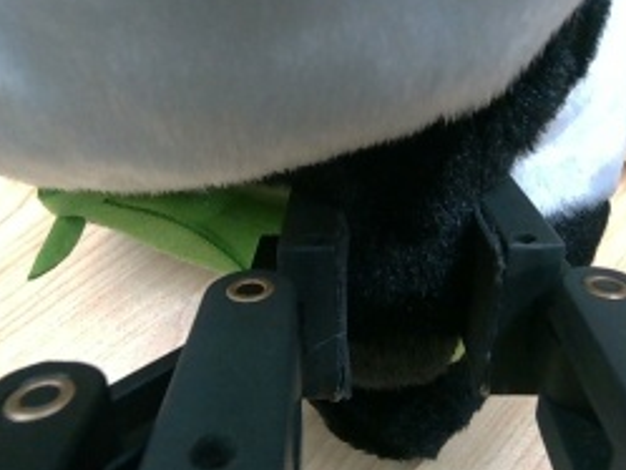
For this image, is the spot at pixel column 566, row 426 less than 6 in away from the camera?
yes
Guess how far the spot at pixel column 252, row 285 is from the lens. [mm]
That's 81 mm.
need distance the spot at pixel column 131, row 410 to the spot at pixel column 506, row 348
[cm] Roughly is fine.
About 6 cm, straight-line.
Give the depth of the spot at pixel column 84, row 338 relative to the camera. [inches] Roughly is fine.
Close to 7 in.
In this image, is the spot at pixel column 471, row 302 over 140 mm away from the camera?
no
